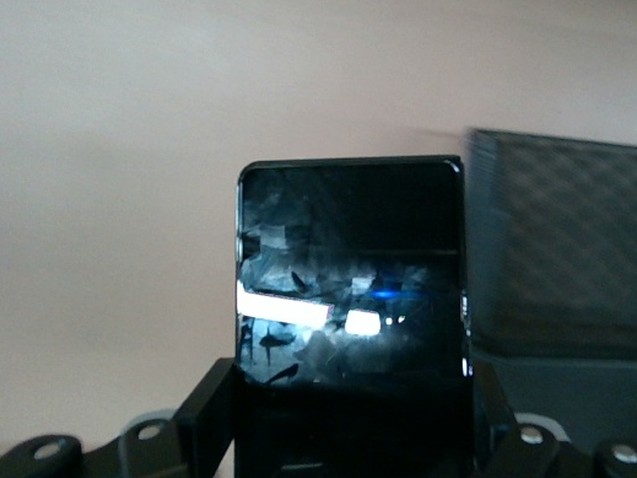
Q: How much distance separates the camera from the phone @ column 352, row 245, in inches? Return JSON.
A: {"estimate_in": 6.1}
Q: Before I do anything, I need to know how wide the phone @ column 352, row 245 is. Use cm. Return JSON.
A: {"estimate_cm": 7.5}
